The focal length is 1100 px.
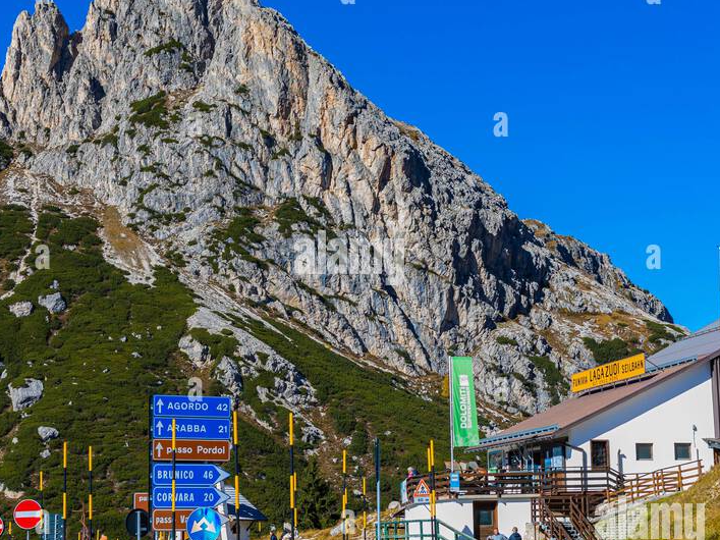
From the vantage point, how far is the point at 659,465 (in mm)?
51930

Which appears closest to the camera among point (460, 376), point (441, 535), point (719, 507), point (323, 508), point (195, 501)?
point (195, 501)

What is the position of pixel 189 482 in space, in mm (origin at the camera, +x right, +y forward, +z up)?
(-4558, 29271, -5692)

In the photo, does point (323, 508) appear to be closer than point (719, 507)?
No

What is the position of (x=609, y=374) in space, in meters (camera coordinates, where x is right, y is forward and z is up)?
(13.89, 61.23, -5.82)

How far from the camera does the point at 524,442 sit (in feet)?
186

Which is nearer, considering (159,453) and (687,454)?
(159,453)

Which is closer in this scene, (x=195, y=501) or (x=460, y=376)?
(x=195, y=501)

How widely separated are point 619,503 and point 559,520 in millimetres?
2643

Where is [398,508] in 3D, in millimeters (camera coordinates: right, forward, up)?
(2084, 58916, -12873)

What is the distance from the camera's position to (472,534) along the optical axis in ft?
166

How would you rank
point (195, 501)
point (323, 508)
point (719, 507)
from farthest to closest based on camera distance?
point (323, 508)
point (719, 507)
point (195, 501)

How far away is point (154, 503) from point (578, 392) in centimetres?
4138

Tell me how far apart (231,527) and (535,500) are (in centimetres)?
1903

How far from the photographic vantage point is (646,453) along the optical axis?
52128 mm

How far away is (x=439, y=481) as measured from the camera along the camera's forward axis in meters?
56.7

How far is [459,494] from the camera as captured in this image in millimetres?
51606

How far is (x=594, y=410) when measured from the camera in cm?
5198

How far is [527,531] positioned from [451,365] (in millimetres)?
12237

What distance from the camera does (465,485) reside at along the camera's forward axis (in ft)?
169

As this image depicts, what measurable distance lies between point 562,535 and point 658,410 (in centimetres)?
1008

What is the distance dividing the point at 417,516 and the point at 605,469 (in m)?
9.22

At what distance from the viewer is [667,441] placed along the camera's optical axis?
172 ft
